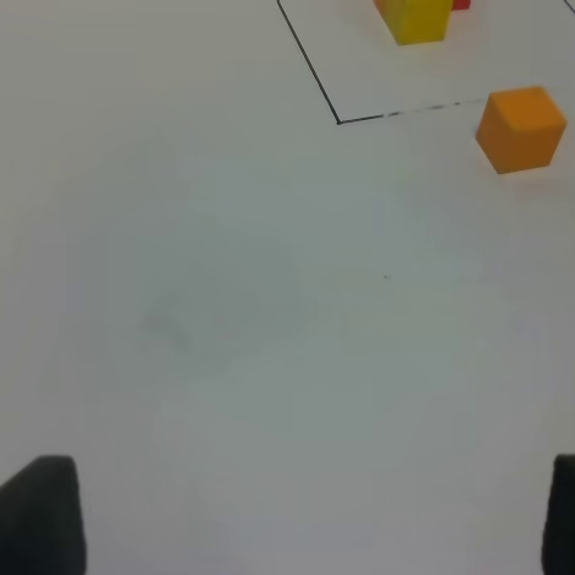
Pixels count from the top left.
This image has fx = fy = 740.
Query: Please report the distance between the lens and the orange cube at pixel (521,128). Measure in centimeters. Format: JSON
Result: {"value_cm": 48.9}
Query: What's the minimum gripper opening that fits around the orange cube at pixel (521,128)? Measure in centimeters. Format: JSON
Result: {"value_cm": 6.2}
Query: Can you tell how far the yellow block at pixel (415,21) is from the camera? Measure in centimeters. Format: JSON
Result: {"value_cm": 59.5}
